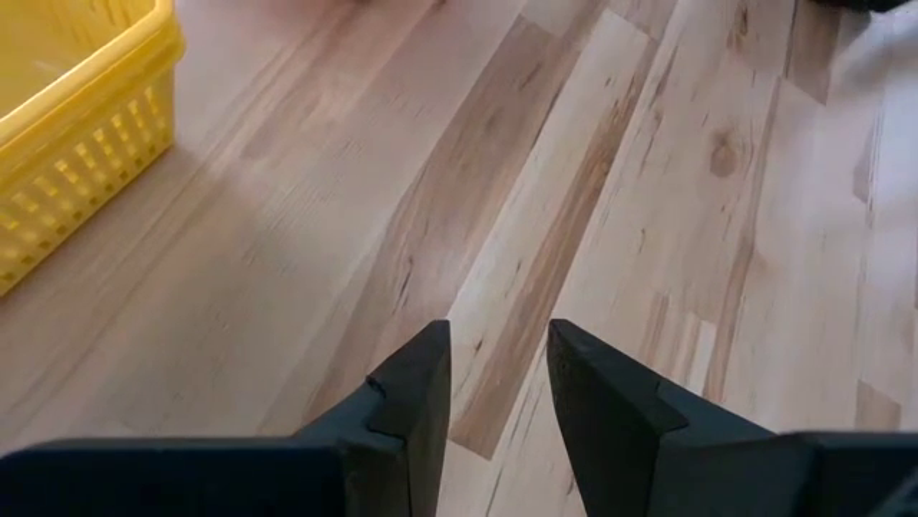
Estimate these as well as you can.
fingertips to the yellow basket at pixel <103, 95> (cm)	13
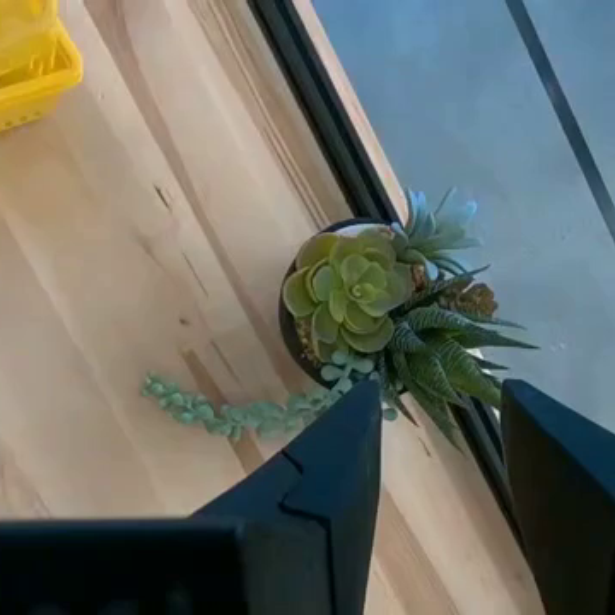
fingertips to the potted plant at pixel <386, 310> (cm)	18
